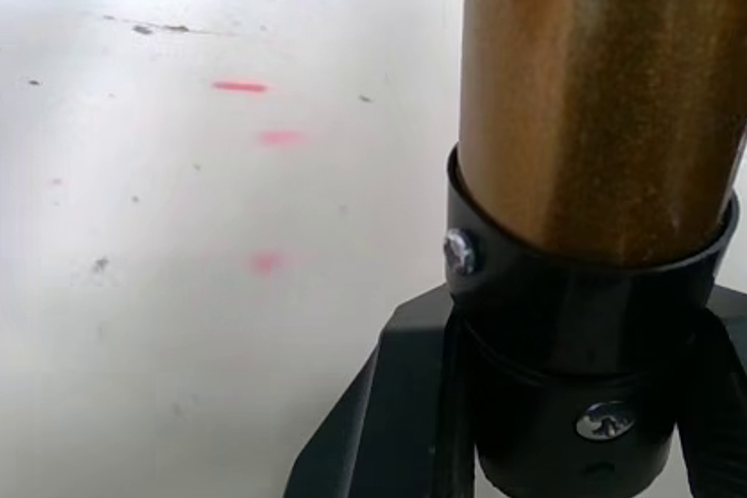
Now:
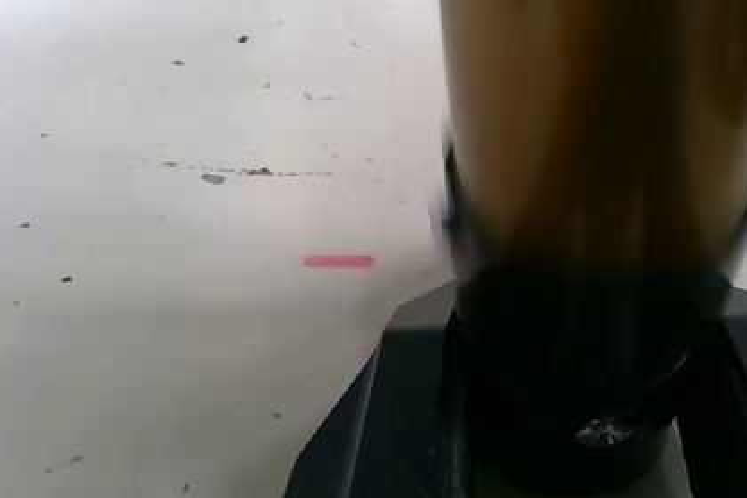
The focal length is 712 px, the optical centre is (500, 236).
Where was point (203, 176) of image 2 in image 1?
[135, 28]
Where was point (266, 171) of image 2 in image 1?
[184, 28]
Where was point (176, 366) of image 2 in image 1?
[125, 136]
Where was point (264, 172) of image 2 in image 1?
[183, 29]
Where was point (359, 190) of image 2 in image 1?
[256, 46]
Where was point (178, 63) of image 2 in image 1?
out of view
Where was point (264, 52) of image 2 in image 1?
out of view
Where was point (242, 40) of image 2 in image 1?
out of view
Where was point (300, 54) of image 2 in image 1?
out of view
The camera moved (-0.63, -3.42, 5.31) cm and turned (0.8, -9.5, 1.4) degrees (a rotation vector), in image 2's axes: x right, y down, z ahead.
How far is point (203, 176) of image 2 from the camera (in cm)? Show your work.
Match in image 1: (135, 28)
Lens distortion: small
Corrected for the turn = (135, 28) rotated by (-0.8, 9.5, -1.4) degrees = (270, 59)
Shift in y = 59 - 176 = -117 px
Pixels from centre = 59 - 236 = -177 px
Depth = (focal length * move down - pixels from centre * move ahead) / shift = (712 * (-3.42) - (-177) * 5.31) / (-117) = (-2435.04 - (-939.87)) / (-117) = -1495.17 / (-117) = 12.8 cm
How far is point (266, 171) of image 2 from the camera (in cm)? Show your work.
Match in image 1: (184, 28)
Lens distortion: small
Corrected for the turn = (184, 28) rotated by (-0.8, 9.5, -1.4) degrees = (313, 56)
Shift in y = 56 - 171 = -115 px
Pixels from centre = 56 - 236 = -180 px
Depth = (focal length * move down - pixels from centre * move ahead) / shift = (712 * (-3.42) - (-180) * 5.31) / (-115) = (-2435.04 - (-955.8)) / (-115) = -1479.24 / (-115) = 12.9 cm
